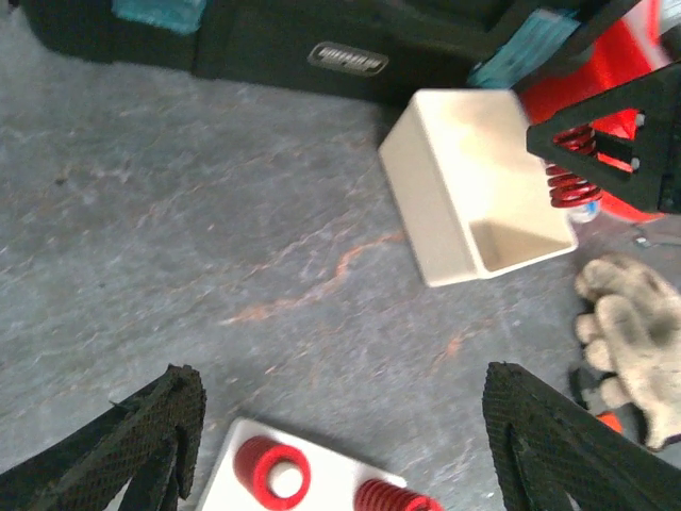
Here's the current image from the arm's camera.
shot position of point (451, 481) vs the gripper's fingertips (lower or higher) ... Lower
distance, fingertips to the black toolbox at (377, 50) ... 28.7 cm
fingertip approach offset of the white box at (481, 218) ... 29.6 cm
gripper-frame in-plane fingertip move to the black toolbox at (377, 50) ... Right by 1.9 cm and up by 7.9 cm
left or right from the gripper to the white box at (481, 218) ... Right
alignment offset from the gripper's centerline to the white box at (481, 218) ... Right by 12.2 cm and down by 6.1 cm
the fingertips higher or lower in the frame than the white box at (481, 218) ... Lower
